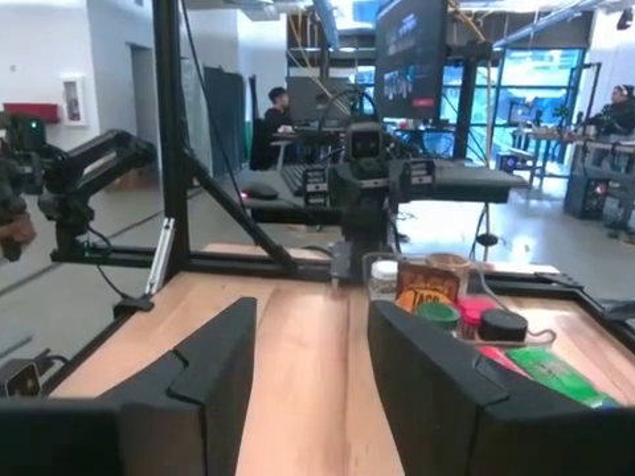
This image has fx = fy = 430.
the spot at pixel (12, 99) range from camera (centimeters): 454.6
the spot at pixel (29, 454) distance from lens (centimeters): 3.3
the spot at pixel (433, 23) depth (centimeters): 106.2
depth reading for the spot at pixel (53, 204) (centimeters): 79.8
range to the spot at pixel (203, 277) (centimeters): 80.8
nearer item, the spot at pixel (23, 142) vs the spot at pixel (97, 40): spot at pixel (23, 142)
